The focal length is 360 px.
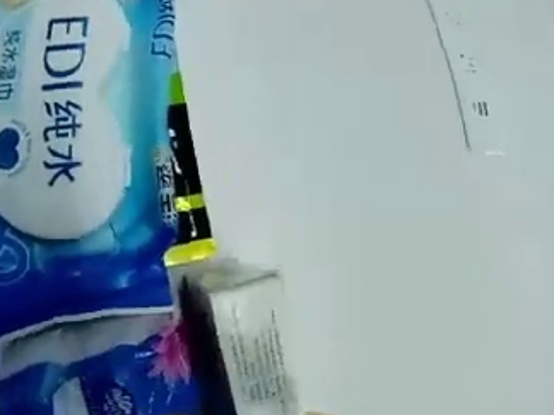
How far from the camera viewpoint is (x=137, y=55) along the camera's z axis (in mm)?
132

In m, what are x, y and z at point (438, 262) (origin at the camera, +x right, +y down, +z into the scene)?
(0.119, 0.036, 0.243)

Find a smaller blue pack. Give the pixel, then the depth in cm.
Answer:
(100, 412), 10.2 cm

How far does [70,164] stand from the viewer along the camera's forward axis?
11.9cm

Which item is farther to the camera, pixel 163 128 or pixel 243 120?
pixel 243 120

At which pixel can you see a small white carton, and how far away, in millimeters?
(253, 379), 116 millimeters

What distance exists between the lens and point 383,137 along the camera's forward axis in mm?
227

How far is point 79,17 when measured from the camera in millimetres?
122

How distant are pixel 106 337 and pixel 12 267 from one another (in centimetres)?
4.7

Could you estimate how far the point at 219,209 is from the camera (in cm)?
18.0

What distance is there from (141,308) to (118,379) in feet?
0.09

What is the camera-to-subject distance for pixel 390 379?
8.71 inches

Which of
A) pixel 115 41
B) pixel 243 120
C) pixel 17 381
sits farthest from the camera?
pixel 243 120

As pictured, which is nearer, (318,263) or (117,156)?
(117,156)

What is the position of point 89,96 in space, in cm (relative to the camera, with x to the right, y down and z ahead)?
(-7.1, -4.6, 12.3)

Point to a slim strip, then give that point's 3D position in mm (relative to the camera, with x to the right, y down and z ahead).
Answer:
(442, 28), at (148, -164, 270)

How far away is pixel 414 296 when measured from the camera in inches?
9.12

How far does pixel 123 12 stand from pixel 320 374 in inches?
8.61

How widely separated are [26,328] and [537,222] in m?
0.43

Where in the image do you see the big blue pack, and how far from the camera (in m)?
[48,207], 0.115 m

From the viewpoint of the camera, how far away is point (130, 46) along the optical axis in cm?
13.1
